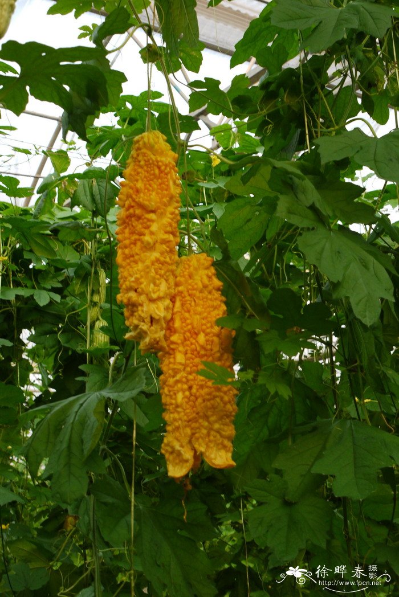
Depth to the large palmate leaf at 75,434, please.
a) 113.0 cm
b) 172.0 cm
a)
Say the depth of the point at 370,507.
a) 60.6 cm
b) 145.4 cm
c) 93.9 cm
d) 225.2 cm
b)
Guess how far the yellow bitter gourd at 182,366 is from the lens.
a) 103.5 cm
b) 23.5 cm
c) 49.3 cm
a)
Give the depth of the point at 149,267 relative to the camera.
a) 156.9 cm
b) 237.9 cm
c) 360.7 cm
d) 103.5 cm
d)
